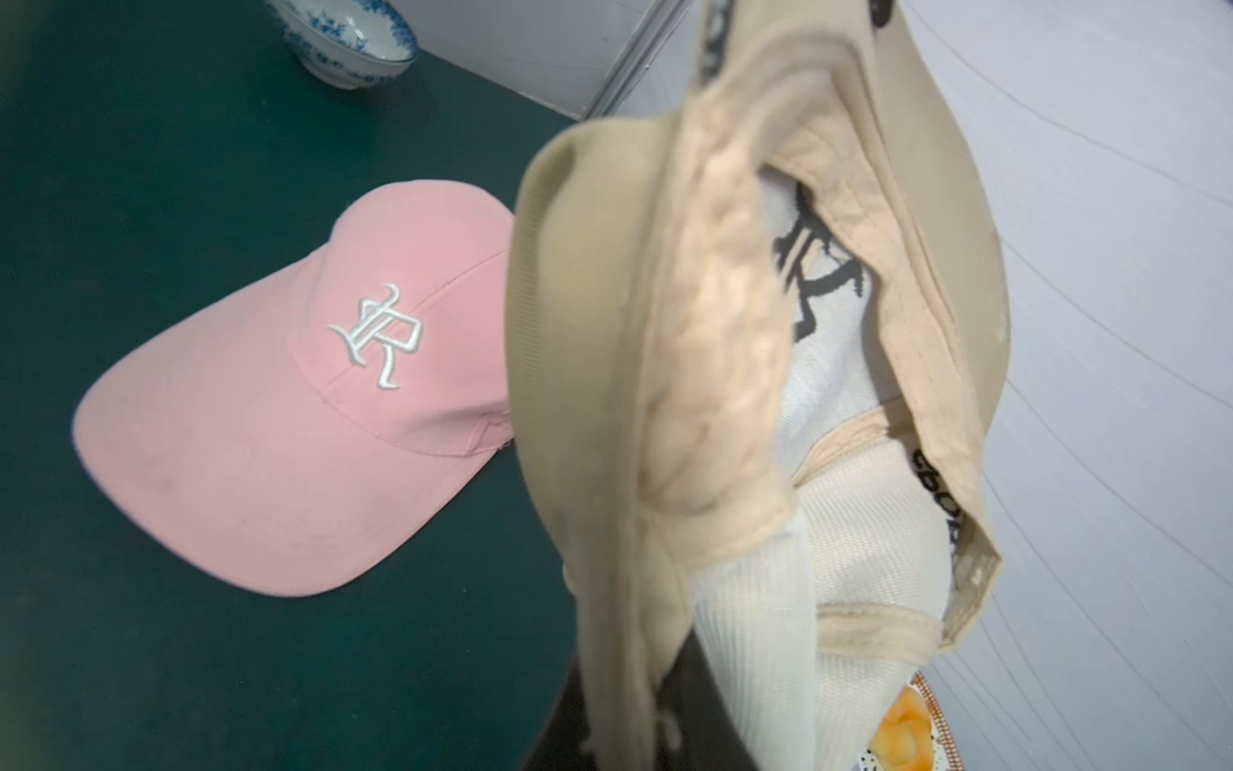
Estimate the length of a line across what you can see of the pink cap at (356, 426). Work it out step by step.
Physical size ≈ 17.6 cm
Edges: (258, 281), (423, 525)
Size in pixels = √((423 - 258)² + (525 - 281)²) = 295 px
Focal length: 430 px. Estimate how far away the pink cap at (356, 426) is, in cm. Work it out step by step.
Distance = focal length · physical size / size in pixels = 430 · 17.6 / 295 = 25.7 cm
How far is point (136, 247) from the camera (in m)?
0.24
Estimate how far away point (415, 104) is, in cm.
47.4
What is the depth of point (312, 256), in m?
0.29
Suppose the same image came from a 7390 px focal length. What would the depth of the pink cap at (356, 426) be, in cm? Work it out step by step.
Distance = focal length · physical size / size in pixels = 7390 · 17.6 / 295 = 440.9 cm
